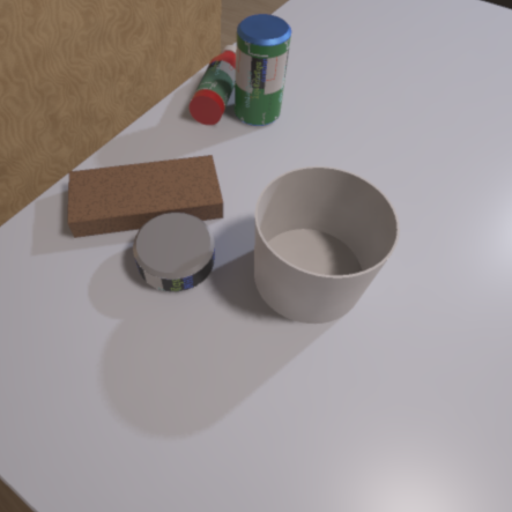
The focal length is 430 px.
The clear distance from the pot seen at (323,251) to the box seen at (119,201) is 6.0 centimeters.
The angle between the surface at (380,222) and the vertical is 3°.
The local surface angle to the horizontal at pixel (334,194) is 87°.
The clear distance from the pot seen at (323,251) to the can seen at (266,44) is 18.0 centimeters.
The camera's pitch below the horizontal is 55°.
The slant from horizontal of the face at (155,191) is 0°.
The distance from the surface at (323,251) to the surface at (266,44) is 24.9 centimeters.
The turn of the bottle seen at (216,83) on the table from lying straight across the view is 77°.
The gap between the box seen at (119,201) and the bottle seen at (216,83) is 8.4 centimeters.
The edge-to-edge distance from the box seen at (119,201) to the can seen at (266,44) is 9.9 centimeters.
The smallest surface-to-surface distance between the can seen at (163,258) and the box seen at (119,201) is 0.7 centimeters.
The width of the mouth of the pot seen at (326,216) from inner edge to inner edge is 12.4 centimeters.
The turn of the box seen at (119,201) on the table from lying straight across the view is 12°.
